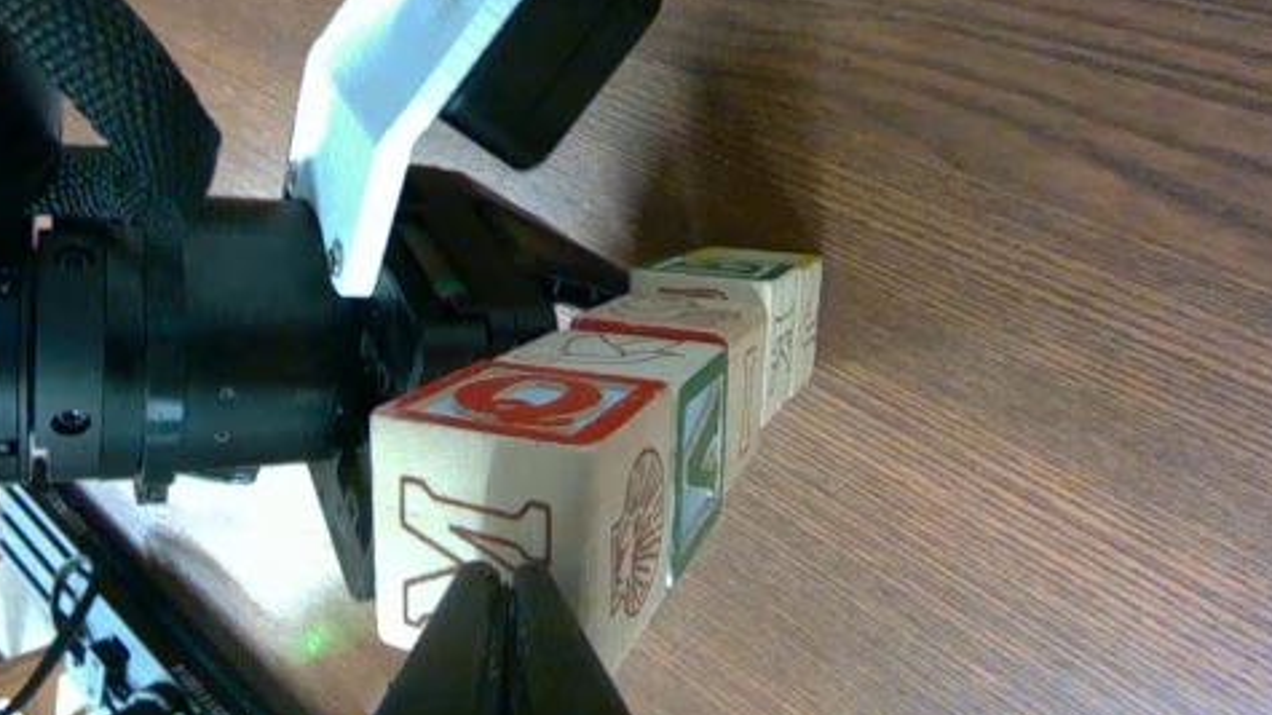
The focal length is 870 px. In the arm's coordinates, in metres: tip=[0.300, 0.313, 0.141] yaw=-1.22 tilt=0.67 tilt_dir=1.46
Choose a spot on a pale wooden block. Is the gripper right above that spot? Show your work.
Pale wooden block: pixel (523, 448)
Spot straight below the gripper: (860, 361)
Offset right in the image ≈ 0.000 m
Offset up in the image ≈ 0.018 m (measured in the arm's xy plane; from this camera angle, the point appears below the landing spot)
Image right, in the arm's axes = (cos(yaw), sin(yaw)) = (cos(-1.22), sin(-1.22)) = (0.344, -0.939)
Image up, in the arm's axes = (-sin(yaw), cos(yaw)) = (0.939, 0.344)
Move = offset right × image right + offset up × image up = 0.000 × (0.344, -0.939) + 0.018 × (0.939, 0.344) = (0.017, 0.006) m
Target = tip + move = (0.300, 0.313) + (0.017, 0.006) = (0.317, 0.319) m
Length of the move = √(0.017² + 0.006²) = 0.018 m
Lined up (within 0.02 m)? 0.018 < 0.02, so yes
